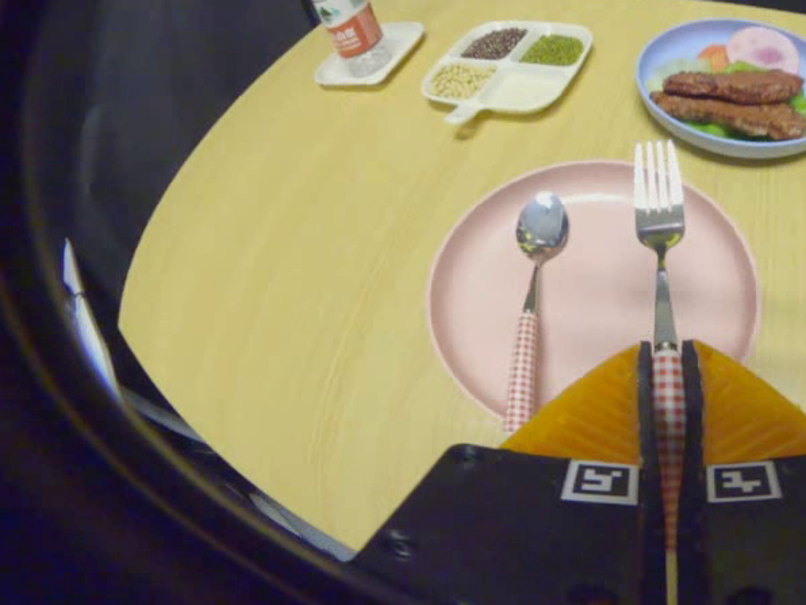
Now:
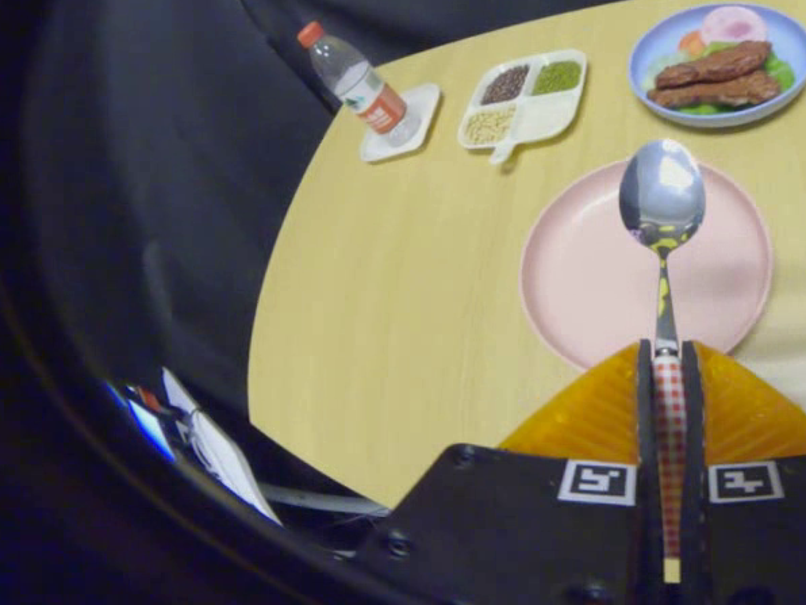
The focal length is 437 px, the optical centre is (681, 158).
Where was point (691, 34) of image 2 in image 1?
[716, 46]
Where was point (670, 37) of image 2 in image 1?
[691, 42]
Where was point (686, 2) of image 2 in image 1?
[717, 12]
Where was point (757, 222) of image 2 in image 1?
[746, 266]
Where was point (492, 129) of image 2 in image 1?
[463, 85]
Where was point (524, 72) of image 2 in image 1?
[518, 36]
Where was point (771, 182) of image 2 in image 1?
[769, 227]
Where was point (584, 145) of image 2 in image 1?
[561, 132]
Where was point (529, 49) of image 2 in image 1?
[533, 15]
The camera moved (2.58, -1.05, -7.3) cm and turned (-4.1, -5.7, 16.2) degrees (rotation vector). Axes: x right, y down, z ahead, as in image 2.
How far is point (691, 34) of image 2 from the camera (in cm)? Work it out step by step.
Match in image 1: (716, 46)
Lens distortion: too large to triangulate
Depth by eye ≈ 52.2 cm
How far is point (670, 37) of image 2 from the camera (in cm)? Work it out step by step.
Match in image 1: (691, 42)
Lens distortion: too large to triangulate
Depth by eye ≈ 52.2 cm
